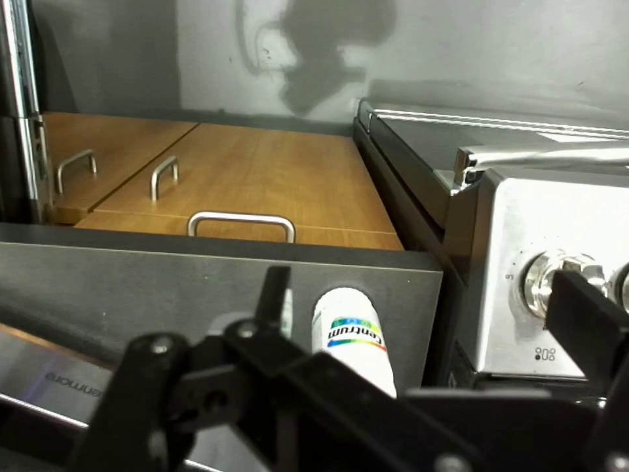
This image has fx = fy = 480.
Which is the more distant of the point at (242, 409) and the point at (97, 268)?

the point at (97, 268)

Which is the more distant of the point at (227, 365) and the point at (197, 323)?

the point at (197, 323)

Which is the more distant of the point at (443, 269) and the point at (360, 89)?

the point at (360, 89)

How much is the distance from the point at (97, 268) to the point at (336, 423)?

13.8 inches

Find out if the point at (336, 423) is farther than 1 inch from the camera
Answer yes or no.

yes

